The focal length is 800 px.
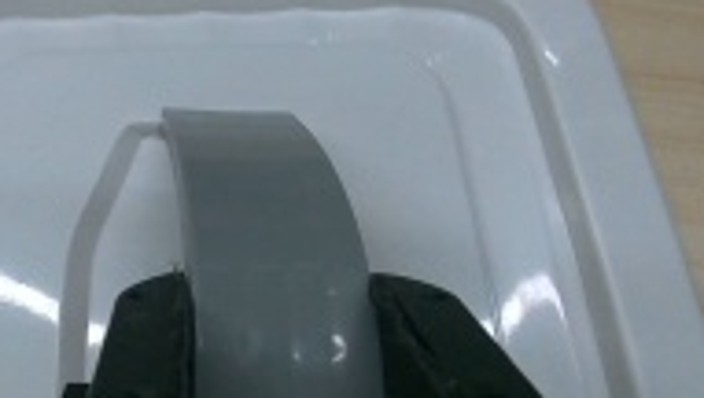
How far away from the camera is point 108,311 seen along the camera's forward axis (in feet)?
0.487

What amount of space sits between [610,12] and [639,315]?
0.080 m

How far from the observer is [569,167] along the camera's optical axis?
0.168 meters

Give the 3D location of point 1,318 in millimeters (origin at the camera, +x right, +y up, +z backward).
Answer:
(-67, -23, -144)

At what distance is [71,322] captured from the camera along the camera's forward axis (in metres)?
0.146

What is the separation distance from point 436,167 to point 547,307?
0.035 metres

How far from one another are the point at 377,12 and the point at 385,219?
50 millimetres

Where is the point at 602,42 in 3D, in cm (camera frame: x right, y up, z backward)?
(5.1, 3.2, -18.3)

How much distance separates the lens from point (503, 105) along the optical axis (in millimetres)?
178

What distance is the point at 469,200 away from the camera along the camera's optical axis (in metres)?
0.167

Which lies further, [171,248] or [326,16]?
[326,16]

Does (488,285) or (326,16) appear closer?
(488,285)

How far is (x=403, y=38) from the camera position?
0.602 feet

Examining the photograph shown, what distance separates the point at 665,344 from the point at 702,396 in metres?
0.010

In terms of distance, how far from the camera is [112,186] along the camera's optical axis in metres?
0.162

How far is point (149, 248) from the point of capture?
0.510 ft

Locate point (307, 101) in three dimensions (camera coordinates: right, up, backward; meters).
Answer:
(-0.010, 0.021, -0.174)

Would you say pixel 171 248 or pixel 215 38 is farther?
pixel 215 38

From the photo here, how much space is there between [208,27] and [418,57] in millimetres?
46

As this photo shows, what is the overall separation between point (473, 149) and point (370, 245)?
3.0cm

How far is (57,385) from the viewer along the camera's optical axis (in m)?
0.139
